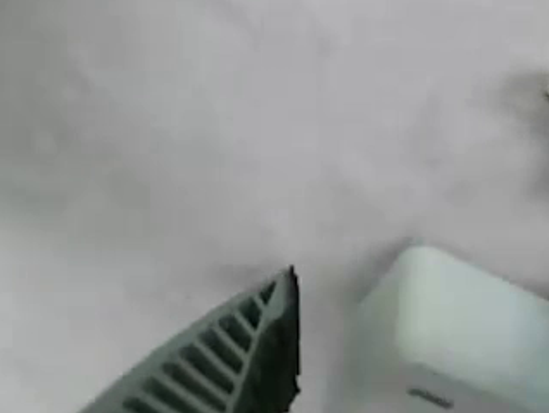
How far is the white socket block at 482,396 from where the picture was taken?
11.8cm.

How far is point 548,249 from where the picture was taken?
11.6cm.

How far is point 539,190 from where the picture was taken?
10.8cm.

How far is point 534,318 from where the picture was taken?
12.1cm.

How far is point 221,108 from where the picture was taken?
10.6cm.

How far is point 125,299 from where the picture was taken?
13.8cm.

